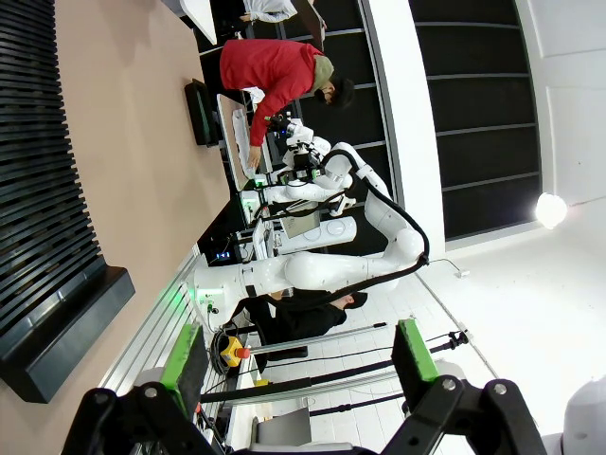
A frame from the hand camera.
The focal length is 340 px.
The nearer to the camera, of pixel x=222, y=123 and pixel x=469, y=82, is pixel x=222, y=123.
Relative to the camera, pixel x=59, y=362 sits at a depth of 0.19 meters.
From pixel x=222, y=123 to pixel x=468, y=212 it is 4.53 meters.
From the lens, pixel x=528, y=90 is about 4.49 meters away.
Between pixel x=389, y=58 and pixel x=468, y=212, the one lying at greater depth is pixel x=468, y=212.
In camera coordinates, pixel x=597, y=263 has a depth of 3.69 meters.
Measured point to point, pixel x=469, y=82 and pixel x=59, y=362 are 5.57 meters apart.
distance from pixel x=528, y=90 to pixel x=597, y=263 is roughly 2.98 meters
